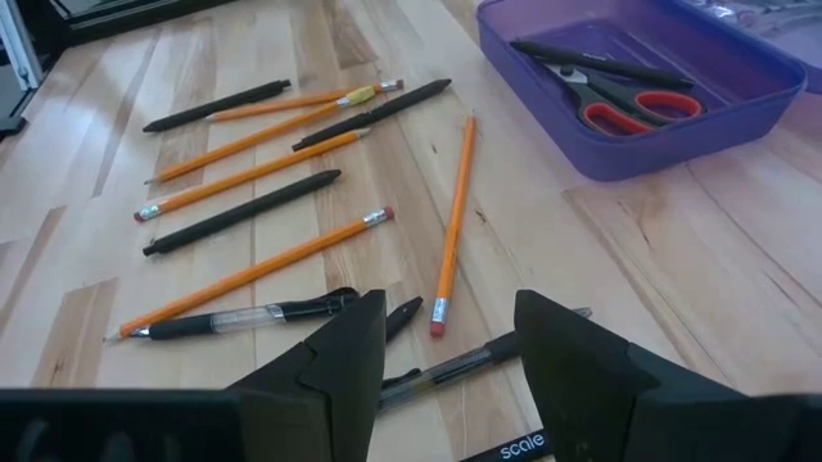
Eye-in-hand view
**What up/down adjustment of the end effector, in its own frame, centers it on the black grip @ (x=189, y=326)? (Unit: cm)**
down: 7.4

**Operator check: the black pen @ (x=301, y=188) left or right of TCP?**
left

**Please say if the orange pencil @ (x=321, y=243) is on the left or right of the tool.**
left

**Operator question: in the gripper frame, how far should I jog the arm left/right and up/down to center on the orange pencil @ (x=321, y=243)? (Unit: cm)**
left: 6.8; down: 4.1

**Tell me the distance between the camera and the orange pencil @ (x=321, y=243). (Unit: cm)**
26.1

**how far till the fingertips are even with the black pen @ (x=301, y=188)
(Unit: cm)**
19.1

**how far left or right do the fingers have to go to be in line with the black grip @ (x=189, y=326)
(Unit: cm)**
left: 13.5

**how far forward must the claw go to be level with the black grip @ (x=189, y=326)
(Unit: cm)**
10.2

